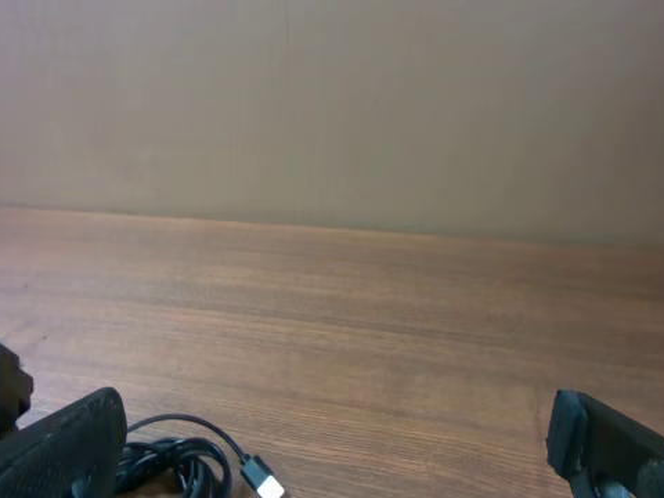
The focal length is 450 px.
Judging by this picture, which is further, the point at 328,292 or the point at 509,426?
the point at 328,292

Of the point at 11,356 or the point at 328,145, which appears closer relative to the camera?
the point at 11,356

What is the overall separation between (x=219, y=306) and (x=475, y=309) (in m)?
0.263

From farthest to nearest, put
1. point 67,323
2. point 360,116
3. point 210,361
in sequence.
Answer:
point 360,116
point 67,323
point 210,361

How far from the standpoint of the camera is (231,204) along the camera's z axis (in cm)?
68.5

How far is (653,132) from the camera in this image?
515 millimetres

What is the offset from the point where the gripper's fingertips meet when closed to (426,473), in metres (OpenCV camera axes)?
(0.059, 0.110, 0.190)

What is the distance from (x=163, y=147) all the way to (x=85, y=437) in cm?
64.9

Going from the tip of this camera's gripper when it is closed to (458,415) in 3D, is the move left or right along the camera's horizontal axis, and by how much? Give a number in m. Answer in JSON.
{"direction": "right", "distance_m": 0.091}

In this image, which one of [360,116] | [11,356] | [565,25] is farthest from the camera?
[360,116]

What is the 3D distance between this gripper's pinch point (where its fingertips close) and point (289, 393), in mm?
274

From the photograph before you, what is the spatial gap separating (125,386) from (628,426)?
0.376 metres

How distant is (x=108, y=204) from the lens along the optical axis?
736mm

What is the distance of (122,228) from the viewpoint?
671 mm

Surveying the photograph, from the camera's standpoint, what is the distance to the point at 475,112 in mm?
552

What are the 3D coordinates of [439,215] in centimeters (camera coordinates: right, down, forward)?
(14.9, -4.7, 61.9)

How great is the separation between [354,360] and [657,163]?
447mm

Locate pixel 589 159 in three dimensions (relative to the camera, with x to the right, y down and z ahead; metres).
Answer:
(0.320, -0.111, 0.545)

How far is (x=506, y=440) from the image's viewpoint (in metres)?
0.306

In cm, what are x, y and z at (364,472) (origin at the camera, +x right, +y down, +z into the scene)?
(2.1, 14.4, 28.8)

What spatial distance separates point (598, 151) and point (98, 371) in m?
0.592

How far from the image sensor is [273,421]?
0.329 m

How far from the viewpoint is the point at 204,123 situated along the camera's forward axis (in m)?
0.640

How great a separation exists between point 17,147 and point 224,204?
357mm

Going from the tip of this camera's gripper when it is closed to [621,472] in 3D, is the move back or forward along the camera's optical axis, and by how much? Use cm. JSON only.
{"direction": "back", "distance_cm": 2.2}

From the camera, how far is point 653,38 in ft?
1.566

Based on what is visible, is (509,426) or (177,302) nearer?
(509,426)
